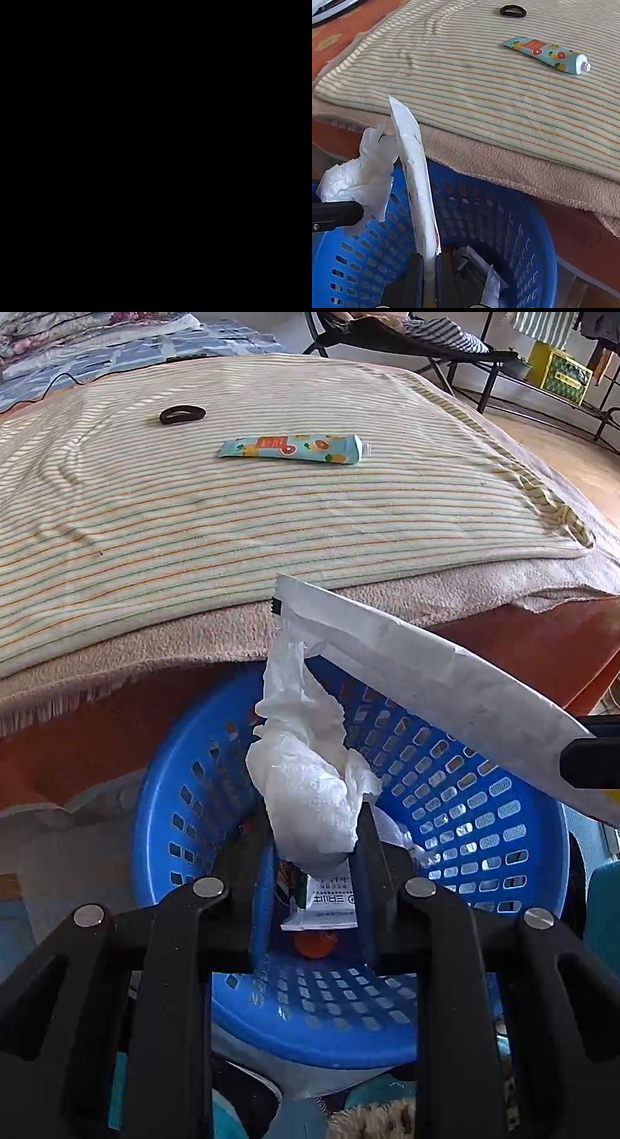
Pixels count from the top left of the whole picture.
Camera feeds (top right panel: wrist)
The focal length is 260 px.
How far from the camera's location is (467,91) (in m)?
0.263

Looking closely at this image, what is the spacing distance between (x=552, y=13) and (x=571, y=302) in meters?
0.469

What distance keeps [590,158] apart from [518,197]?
0.082 meters

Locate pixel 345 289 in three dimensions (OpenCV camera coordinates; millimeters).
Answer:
(-144, 163, 266)

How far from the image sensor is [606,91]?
0.773ft

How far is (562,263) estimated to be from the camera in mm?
327

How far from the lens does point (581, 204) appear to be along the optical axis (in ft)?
0.575

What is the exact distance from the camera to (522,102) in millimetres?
242

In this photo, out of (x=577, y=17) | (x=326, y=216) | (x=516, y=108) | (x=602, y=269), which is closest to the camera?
(x=326, y=216)

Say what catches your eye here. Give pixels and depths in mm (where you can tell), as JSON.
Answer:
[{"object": "basket", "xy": [503, 225], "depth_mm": 313}, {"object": "flat white wrapper", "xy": [418, 174], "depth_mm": 126}, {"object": "ring light", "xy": [340, 3]}]

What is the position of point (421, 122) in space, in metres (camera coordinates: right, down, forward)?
(-0.042, -0.030, 0.244)

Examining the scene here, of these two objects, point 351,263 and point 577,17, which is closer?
point 351,263

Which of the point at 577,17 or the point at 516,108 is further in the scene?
the point at 577,17

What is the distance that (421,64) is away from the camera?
30.7 centimetres

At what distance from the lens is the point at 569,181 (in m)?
0.188

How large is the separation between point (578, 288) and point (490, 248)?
0.604 feet

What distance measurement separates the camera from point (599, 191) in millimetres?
179

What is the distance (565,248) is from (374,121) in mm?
257
